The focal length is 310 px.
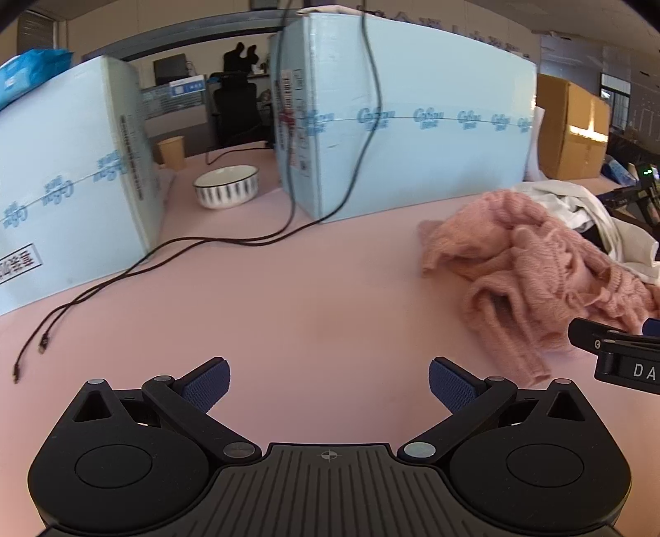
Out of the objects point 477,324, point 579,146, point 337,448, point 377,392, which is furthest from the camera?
point 579,146

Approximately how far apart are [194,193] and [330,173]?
0.328 metres

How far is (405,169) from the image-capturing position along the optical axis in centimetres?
40.8

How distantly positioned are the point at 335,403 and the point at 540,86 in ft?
2.807

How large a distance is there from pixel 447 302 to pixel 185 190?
55.6 cm

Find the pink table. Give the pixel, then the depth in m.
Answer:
(288, 298), 0.292 m

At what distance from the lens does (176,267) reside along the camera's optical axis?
0.345m

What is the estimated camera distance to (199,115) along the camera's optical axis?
185.0cm

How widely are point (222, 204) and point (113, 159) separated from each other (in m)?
0.203

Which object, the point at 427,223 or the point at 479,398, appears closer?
the point at 479,398

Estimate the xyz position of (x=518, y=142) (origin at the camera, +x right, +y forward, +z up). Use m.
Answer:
(0.360, 0.466, 0.271)

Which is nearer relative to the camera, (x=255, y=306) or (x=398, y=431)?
(x=398, y=431)

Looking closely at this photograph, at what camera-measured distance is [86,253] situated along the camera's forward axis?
30.8 centimetres

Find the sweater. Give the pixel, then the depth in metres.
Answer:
[533,272], 0.214 metres

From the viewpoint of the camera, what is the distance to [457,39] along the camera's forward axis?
12.12 inches

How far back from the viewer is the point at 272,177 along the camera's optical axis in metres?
0.580

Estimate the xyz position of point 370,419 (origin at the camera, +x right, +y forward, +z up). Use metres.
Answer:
(0.026, 0.186, -0.088)

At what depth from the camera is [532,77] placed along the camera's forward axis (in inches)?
15.41

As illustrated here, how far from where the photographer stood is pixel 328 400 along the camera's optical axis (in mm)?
200

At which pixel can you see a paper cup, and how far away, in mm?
[171, 152], 692 mm
